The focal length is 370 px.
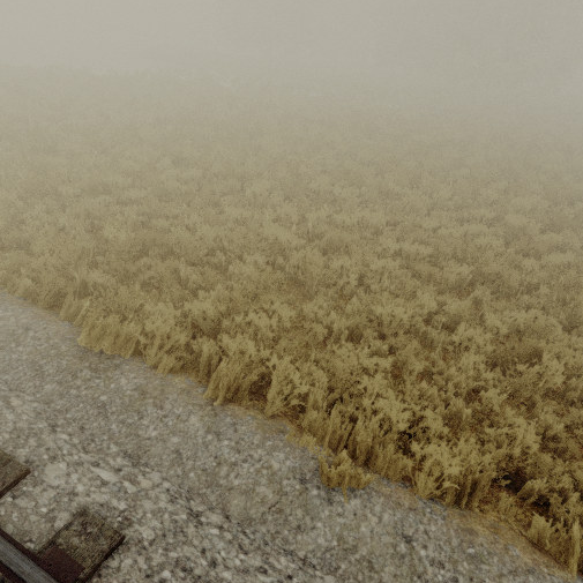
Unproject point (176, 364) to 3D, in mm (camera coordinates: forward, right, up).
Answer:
(4599, -1432, -916)

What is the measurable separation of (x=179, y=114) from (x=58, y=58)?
99.6ft

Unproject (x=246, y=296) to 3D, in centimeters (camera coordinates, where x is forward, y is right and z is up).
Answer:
(596, -71, -9)

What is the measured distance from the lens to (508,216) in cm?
940

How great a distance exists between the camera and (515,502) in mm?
3797

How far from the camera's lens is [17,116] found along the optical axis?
1478 centimetres

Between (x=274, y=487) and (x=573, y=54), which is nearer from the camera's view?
(x=274, y=487)

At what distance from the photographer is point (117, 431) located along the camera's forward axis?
12.0 ft

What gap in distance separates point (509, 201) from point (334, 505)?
11.2m

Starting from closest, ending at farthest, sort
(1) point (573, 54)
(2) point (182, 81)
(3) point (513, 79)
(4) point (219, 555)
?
1. (4) point (219, 555)
2. (2) point (182, 81)
3. (3) point (513, 79)
4. (1) point (573, 54)

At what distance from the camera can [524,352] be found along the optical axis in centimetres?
524

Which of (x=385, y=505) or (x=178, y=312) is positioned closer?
(x=385, y=505)

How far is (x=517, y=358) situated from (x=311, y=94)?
98.9ft

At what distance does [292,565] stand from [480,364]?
140 inches

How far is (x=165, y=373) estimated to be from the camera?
440cm

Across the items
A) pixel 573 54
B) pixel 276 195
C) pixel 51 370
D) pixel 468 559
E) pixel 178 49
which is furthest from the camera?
pixel 178 49

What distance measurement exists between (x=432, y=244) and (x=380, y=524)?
22.3ft

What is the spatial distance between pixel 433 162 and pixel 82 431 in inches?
531

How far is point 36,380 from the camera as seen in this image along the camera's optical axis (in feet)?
13.5

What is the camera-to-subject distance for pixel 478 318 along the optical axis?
238 inches

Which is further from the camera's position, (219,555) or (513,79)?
(513,79)
